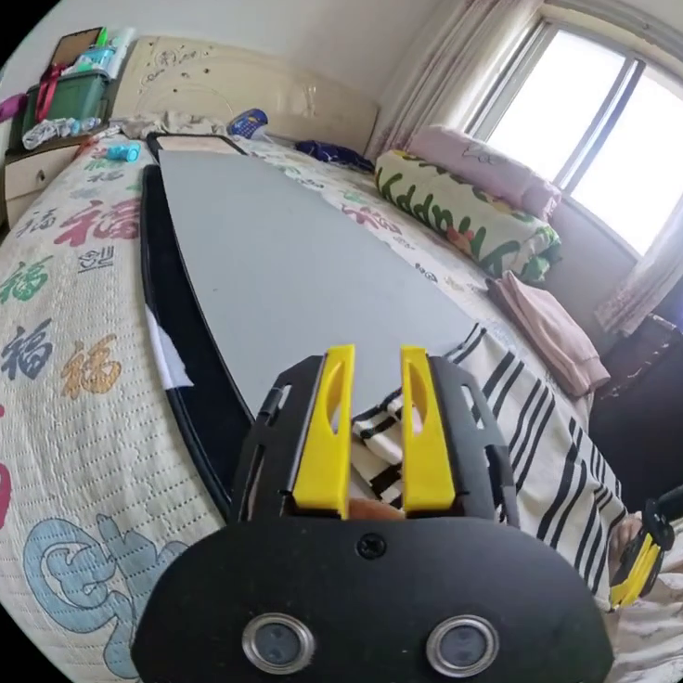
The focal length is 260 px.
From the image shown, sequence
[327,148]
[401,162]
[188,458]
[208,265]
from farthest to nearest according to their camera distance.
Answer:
1. [327,148]
2. [401,162]
3. [208,265]
4. [188,458]

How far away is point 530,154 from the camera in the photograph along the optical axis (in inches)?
64.55

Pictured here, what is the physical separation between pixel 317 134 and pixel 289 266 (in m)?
2.739

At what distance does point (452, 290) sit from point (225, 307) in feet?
2.384

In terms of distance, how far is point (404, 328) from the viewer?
0.525 metres

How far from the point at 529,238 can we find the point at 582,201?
128.8 cm

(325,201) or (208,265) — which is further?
(325,201)

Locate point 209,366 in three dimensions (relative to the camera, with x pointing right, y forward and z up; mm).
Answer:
(-173, 319, -31)

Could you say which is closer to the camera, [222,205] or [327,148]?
[222,205]

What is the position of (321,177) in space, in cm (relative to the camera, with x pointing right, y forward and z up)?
(-15.3, 146.2, 102.4)

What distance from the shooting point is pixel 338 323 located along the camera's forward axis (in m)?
0.467

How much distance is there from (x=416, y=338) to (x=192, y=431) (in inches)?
16.63

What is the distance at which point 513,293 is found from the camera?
2.915 feet

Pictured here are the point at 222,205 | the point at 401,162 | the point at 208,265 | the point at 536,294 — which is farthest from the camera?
the point at 401,162

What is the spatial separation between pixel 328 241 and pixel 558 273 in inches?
74.93

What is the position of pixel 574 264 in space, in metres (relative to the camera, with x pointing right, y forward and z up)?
(1.761, 1.422, 0.603)

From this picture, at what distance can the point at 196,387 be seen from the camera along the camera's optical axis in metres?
0.291

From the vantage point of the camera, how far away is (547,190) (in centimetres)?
106.7

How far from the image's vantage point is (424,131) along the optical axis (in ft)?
5.201

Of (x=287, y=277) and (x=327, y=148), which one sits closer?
(x=287, y=277)

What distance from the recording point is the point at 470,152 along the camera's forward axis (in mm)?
1319

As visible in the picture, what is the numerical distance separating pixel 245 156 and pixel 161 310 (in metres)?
1.461

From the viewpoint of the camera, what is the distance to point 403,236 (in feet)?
3.618
